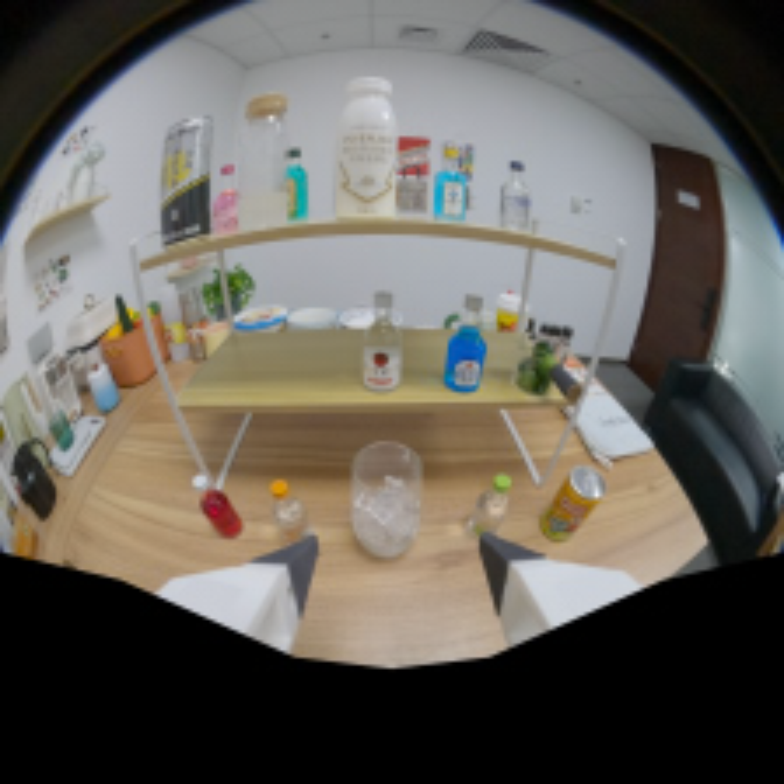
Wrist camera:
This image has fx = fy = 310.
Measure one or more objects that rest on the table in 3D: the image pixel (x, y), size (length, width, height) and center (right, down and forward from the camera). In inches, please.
yellow soda can: [582, 488], [2.1, 1.9, 3.7], [8.5, 5.7, 12.1] in
red liquid bottle: [218, 509], [1.6, 1.0, 3.8], [-8.0, 5.5, 11.7] in
glass with ice: [386, 474], [2.7, 2.5, 5.2], [-0.2, 4.9, 11.6] in

